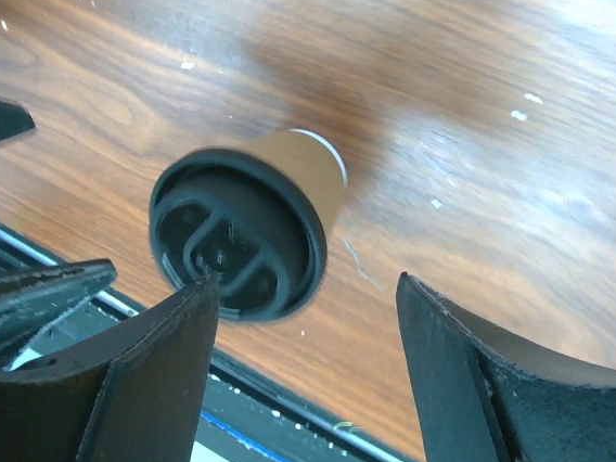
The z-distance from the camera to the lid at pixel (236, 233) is 0.17 meters.
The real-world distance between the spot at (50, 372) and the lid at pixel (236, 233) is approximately 0.11 meters.
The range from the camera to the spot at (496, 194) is 0.24 meters.
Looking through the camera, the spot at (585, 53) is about 0.19 meters away.
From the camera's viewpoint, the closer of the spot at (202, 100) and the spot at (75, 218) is the spot at (202, 100).
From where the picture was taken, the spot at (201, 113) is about 0.28 meters away.
